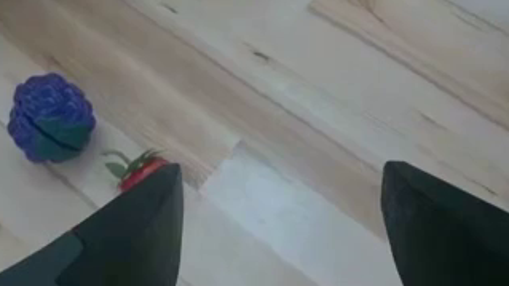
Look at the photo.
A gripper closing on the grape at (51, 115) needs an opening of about 1.9 in.
